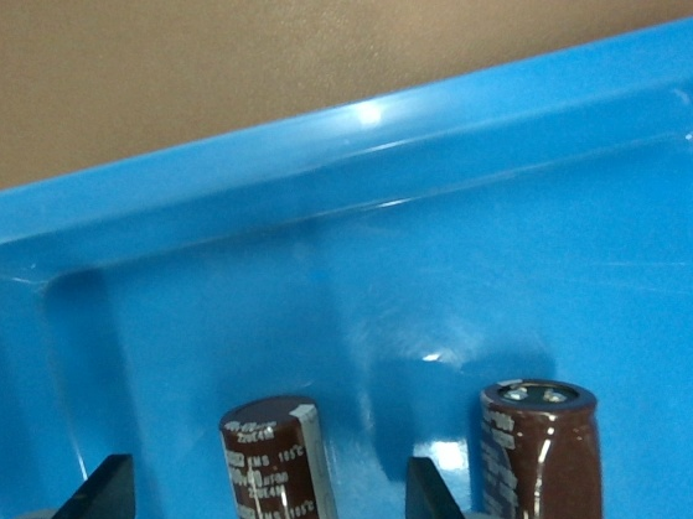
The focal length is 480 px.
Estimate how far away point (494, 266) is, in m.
0.15
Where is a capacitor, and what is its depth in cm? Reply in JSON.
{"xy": [278, 489], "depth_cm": 12.9}
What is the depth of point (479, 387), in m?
0.15
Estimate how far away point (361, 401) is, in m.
0.16
